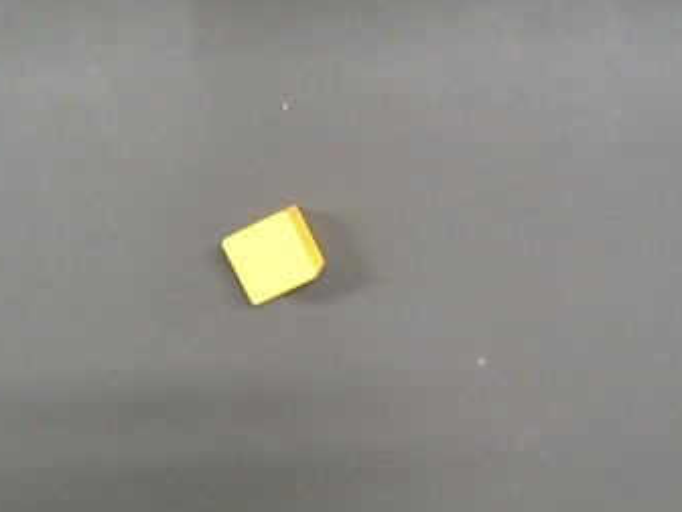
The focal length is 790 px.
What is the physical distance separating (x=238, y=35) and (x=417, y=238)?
0.629 ft

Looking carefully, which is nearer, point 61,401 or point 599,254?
point 599,254

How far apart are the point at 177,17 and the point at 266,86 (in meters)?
0.08

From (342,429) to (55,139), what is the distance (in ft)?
0.99

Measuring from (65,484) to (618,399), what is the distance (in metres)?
0.43

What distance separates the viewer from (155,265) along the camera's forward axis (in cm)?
59.4

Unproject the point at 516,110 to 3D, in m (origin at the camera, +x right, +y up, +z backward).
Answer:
(0.125, 0.103, -0.557)

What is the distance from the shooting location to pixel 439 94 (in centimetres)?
56.0

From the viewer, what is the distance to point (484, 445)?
23.31 inches

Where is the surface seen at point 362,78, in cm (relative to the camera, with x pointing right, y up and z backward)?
(1.6, 12.5, -56.3)

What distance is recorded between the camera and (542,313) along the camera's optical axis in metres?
0.57

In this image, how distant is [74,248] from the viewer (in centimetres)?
59.7

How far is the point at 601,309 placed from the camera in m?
0.57

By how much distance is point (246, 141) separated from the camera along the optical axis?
0.57 meters

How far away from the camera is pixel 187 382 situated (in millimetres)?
604

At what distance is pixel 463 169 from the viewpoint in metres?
0.56

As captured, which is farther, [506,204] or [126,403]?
[126,403]

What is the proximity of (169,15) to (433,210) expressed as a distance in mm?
232

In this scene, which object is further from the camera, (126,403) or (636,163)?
(126,403)

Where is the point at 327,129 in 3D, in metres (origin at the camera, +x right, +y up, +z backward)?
(-0.009, 0.090, -0.569)

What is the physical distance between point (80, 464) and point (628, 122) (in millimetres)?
489
